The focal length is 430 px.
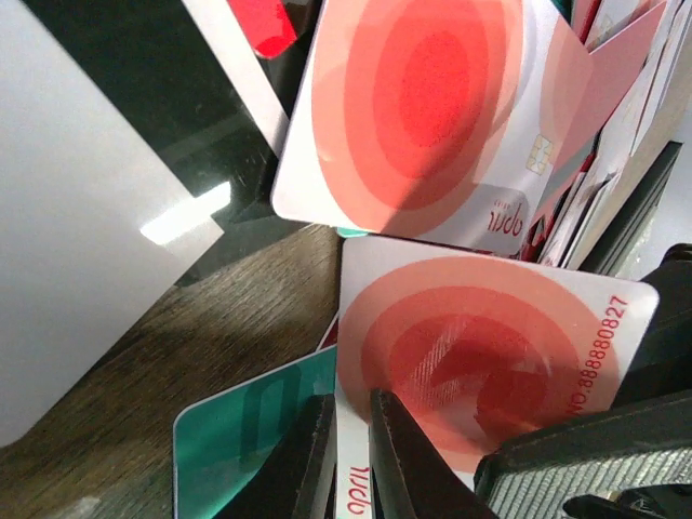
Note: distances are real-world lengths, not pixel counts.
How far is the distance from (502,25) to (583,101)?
66mm

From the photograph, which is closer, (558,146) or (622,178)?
(558,146)

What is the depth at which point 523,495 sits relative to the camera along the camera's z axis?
0.076 meters

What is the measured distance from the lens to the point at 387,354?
0.089 meters

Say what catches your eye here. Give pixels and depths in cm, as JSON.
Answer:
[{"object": "teal card", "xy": [243, 427], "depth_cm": 8.0}]

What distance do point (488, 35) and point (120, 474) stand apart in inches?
3.83

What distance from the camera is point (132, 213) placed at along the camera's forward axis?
0.160ft

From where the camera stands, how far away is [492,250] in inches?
4.40

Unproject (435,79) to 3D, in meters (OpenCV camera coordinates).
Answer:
(0.015, -0.032, 0.073)

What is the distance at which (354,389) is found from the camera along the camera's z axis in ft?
0.306

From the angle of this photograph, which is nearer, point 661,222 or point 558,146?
point 558,146

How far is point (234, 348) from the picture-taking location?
0.071 metres

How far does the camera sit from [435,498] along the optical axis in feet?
0.173

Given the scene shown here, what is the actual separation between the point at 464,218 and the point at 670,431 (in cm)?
5.5

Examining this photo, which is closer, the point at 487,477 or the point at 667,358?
the point at 487,477

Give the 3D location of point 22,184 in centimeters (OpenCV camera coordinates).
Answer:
(-3.1, -0.8, 4.0)

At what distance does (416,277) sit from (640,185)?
0.397 meters

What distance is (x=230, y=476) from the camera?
83mm
